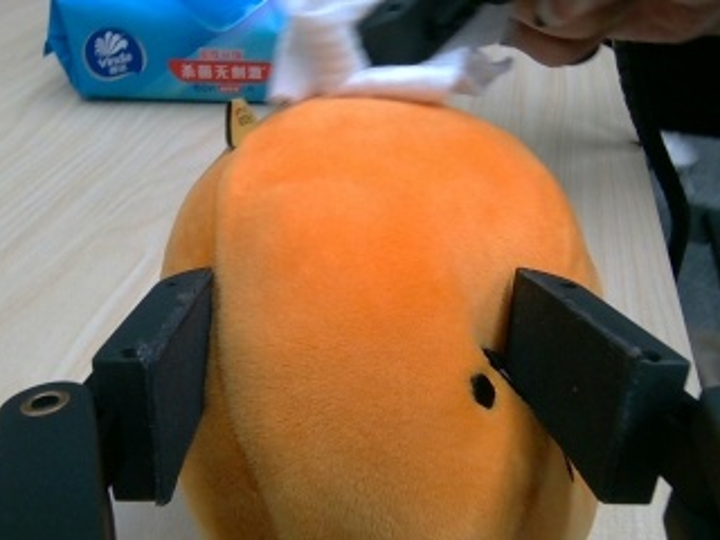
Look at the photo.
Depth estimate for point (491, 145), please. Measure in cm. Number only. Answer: 10.3
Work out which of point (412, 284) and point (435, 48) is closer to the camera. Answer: point (412, 284)
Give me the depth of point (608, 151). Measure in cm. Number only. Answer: 30.2
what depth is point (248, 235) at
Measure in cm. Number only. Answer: 8.6
